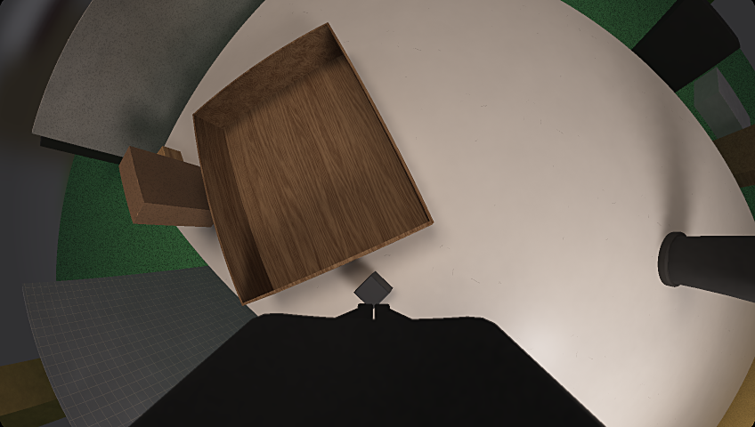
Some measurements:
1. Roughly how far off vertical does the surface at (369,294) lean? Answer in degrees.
90
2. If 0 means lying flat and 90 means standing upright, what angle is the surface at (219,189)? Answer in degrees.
90
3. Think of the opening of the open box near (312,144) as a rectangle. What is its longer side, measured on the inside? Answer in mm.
286
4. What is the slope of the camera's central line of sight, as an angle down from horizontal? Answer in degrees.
79
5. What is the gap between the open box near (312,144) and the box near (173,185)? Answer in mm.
41
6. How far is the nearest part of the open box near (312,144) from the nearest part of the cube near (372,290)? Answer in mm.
23
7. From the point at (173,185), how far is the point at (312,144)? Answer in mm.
215
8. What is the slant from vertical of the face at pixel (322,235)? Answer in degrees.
90
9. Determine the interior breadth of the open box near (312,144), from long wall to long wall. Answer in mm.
237
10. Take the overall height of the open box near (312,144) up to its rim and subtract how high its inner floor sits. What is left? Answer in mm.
75
